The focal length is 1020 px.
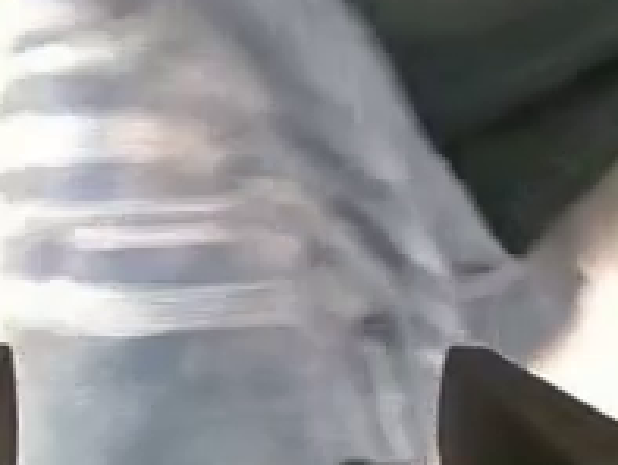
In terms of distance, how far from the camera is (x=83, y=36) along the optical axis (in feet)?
0.628

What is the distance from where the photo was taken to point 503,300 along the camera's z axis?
0.486 metres

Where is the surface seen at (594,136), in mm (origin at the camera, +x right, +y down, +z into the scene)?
(116, -40, 450)

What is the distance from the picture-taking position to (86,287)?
0.180 metres

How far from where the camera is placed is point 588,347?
51.0 centimetres

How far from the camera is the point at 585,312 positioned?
51.5cm

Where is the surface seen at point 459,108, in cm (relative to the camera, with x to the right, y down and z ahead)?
(6.4, -5.5, 46.3)

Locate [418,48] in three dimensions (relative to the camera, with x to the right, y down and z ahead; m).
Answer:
(0.047, -0.084, 0.475)

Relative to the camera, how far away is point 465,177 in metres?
0.470

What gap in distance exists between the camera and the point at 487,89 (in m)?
0.459

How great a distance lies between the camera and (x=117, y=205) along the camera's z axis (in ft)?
0.608

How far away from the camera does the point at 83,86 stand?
189mm
